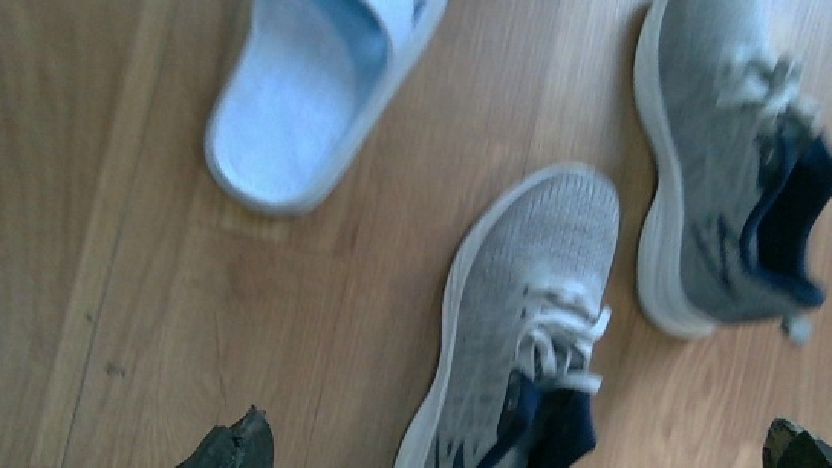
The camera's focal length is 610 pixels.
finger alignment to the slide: Left: 3.3 in, then up: 0.6 in
